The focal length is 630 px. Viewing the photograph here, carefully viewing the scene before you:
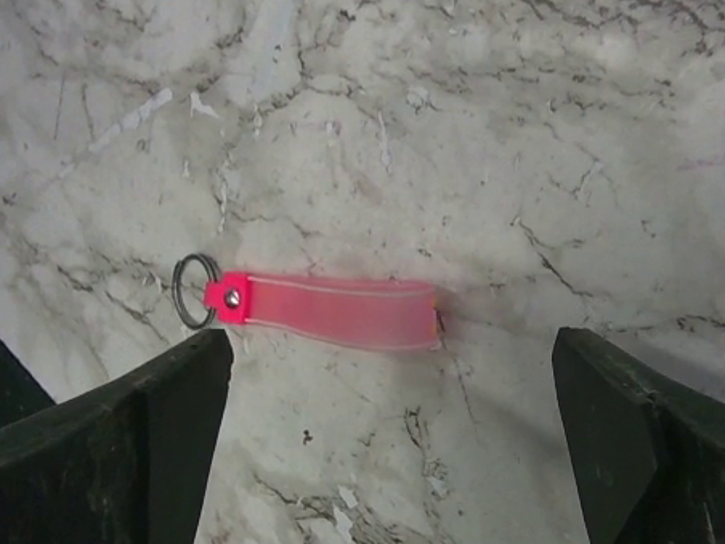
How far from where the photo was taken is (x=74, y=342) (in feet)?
1.03

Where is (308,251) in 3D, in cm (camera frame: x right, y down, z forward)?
(-1.8, -0.7, 21.9)

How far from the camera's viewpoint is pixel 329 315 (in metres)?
0.20

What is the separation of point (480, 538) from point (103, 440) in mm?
134

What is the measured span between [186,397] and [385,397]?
0.307 feet

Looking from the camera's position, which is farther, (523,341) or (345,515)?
(345,515)

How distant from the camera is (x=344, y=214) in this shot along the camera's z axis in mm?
209

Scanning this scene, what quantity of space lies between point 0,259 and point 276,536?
0.727 ft

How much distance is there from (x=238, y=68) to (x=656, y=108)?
14.8 cm

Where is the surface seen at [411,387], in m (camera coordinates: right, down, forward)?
(0.016, 0.036, 0.199)

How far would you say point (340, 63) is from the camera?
0.20 meters

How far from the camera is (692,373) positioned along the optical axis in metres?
0.15

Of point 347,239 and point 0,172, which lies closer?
point 347,239

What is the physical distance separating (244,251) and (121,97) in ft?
0.32

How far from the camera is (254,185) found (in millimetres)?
232

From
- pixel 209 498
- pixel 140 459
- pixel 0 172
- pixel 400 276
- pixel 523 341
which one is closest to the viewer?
pixel 140 459

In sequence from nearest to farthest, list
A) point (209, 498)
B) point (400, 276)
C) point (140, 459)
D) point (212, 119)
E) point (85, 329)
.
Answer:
point (140, 459)
point (400, 276)
point (212, 119)
point (209, 498)
point (85, 329)

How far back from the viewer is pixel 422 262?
0.630 ft

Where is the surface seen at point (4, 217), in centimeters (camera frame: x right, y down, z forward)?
(-18.7, -2.9, 34.6)

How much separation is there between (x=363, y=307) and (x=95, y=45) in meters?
0.19

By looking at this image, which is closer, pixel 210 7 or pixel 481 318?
pixel 481 318

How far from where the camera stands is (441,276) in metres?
0.19

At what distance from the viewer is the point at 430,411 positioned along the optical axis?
0.641ft
